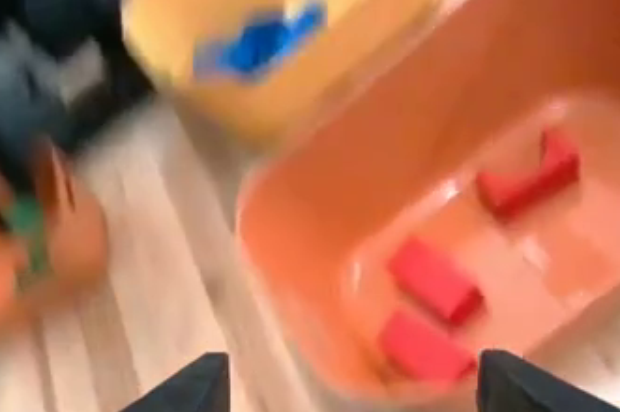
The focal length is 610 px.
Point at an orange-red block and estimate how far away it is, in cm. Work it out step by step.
Location: (429, 279)
Endpoints: (399, 251), (470, 315)
Span in the image = √((470 - 399)² + (315 - 251)²) = 96 px
Real span ≈ 6.4 cm
Distance = focal length × real span / span in the image = 610 × 6.4 / 96 = 40.7 cm
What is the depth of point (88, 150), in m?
0.710
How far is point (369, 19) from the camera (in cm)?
51.1
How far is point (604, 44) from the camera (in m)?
0.388
